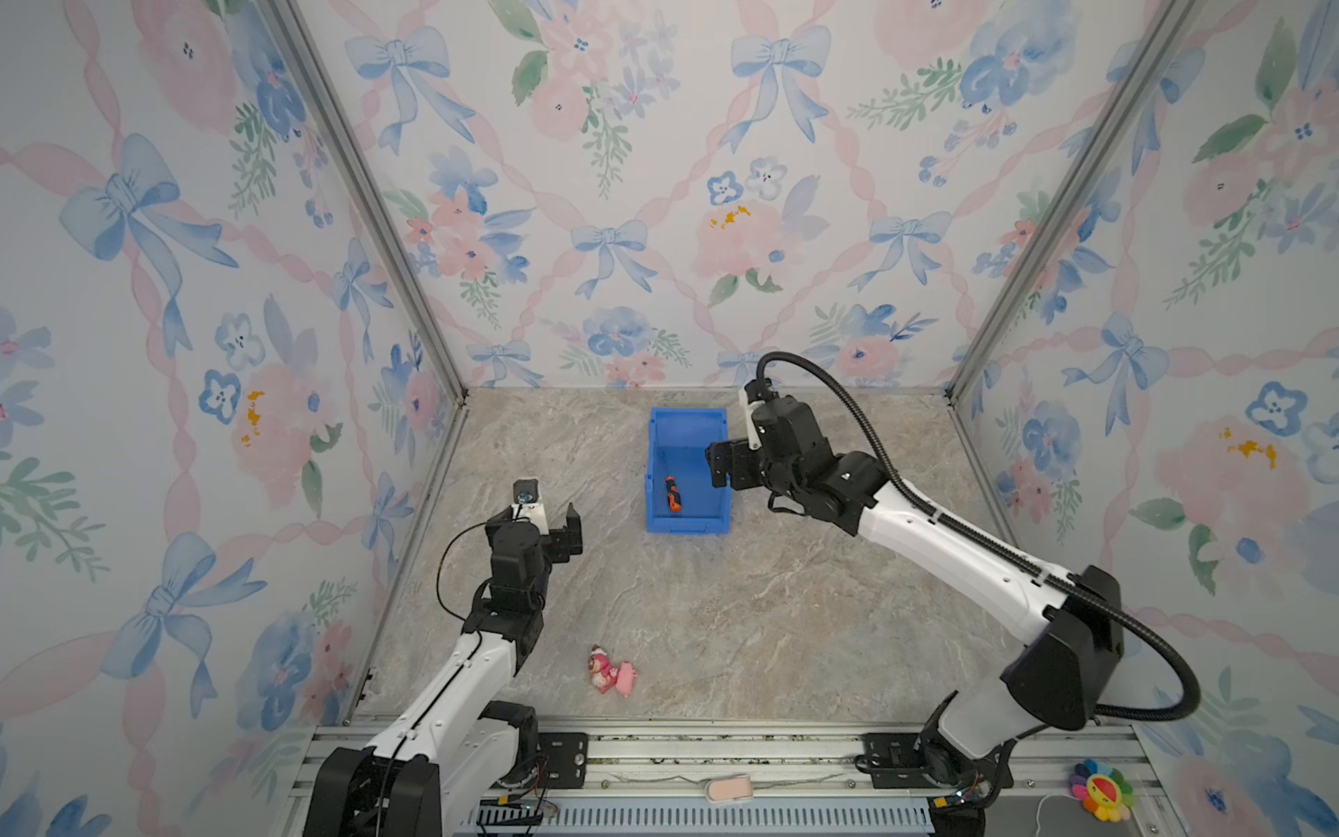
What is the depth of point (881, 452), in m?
0.525
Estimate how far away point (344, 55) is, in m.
0.747
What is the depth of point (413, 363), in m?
1.078
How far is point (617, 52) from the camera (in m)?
0.759
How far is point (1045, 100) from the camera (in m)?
0.789
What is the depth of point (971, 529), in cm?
49.5
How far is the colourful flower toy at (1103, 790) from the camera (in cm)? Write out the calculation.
Edge pixels: (1086, 809), (1120, 770)
True size ≈ 7.2 cm
Size in the image = sqrt((1120 - 1086)^2 + (809 - 770)^2) = 52 px
Focal length ≈ 520 px
Distance = focal length * true size / size in the image = 520 * 7.2 / 52 = 72.0 cm
